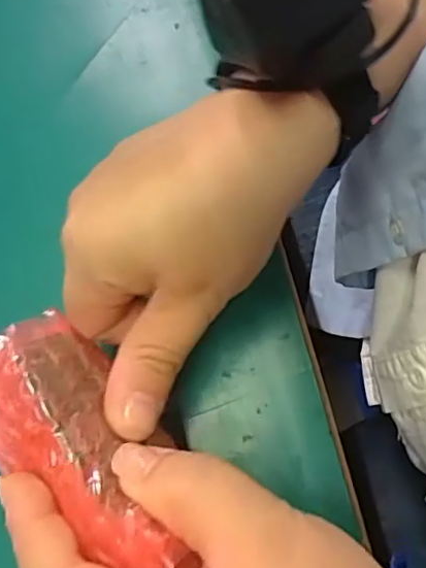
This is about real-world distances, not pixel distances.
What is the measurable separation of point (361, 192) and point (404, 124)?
5.4 centimetres

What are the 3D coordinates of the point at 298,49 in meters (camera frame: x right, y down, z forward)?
(0.028, -0.076, 0.178)

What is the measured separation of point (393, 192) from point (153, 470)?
0.501ft

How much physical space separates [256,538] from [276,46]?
5.63 inches

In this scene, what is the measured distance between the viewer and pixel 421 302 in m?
0.249

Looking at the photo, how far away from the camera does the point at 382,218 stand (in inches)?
10.58

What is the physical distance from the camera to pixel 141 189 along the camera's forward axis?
7.80 inches

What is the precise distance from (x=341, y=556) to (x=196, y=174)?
12.1 cm

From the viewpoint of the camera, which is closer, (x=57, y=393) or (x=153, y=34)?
(x=57, y=393)

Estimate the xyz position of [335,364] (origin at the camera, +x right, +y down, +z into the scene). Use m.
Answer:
(0.081, 0.050, 0.382)

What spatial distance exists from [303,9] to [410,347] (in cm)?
16.0

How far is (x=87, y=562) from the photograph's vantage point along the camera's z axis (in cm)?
18.4

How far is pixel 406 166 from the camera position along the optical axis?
0.789 feet

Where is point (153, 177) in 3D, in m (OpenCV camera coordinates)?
(-0.019, -0.037, 0.198)

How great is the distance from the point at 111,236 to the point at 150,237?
0.041ft

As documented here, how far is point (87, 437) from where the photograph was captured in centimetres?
20.5

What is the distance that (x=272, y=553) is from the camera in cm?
16.8

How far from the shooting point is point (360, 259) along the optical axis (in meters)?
0.291

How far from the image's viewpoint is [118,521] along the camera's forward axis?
0.624 ft
